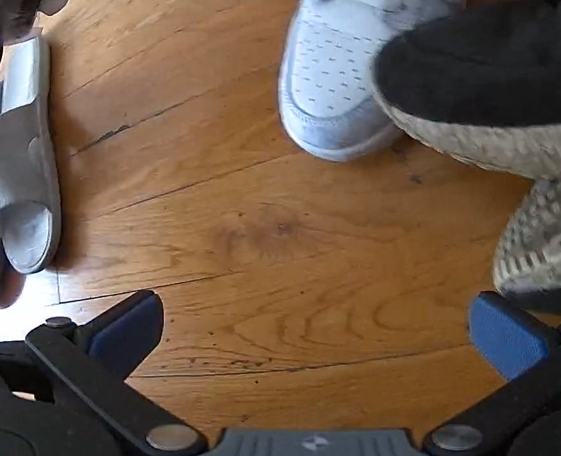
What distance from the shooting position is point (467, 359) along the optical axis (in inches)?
7.89

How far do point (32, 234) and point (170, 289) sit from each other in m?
0.158

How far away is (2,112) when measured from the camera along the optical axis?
1.325 feet

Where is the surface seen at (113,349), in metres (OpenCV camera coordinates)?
(-0.039, 0.028, 0.106)

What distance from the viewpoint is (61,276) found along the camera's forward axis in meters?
0.342

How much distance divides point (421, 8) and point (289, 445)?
0.198 metres

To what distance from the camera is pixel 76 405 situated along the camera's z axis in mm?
73

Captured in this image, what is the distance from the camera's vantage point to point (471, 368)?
0.653 feet

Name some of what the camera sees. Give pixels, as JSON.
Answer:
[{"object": "pale knit sole", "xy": [536, 148]}, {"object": "white sneaker", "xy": [374, 1]}]

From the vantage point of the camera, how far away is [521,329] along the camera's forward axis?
0.315ft

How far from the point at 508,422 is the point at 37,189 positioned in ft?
1.213

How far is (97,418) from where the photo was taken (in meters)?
0.068

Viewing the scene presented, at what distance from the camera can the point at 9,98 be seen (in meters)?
0.397

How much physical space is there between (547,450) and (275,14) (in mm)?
262

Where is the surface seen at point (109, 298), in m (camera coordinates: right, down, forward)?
(-0.114, 0.047, 0.309)
